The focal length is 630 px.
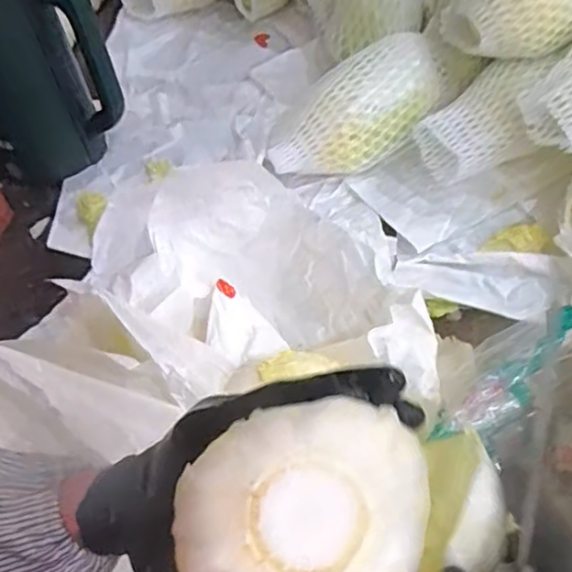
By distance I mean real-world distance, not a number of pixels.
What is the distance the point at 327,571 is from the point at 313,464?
0.037 metres

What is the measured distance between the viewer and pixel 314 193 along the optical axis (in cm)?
81.5

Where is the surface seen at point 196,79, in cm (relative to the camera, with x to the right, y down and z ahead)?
(-11.8, -26.7, 96.1)

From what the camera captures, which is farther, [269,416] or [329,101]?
[329,101]

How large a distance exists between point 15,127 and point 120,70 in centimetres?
20.4

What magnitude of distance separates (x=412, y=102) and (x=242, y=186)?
10.16 inches

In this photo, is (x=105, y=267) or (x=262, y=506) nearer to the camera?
(x=262, y=506)

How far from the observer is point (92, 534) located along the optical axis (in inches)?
11.80

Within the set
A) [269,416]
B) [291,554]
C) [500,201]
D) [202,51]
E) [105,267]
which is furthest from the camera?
[202,51]

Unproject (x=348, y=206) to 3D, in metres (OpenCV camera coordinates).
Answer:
(0.079, -0.087, 0.802)

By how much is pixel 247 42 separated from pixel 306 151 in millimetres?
310

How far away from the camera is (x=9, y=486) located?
12.22 inches

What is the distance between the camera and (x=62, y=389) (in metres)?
0.488

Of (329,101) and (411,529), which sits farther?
(329,101)

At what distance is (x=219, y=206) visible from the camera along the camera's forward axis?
0.685 metres

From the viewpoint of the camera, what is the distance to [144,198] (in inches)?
27.48

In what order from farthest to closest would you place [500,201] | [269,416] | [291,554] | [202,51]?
1. [202,51]
2. [500,201]
3. [269,416]
4. [291,554]

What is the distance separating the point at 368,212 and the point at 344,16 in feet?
0.850

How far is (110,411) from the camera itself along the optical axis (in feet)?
1.538

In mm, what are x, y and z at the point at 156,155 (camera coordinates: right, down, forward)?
(-163, -154, 878)

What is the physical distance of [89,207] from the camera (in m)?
0.799

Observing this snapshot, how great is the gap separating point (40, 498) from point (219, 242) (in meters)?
0.413

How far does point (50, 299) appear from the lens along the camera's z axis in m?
0.721
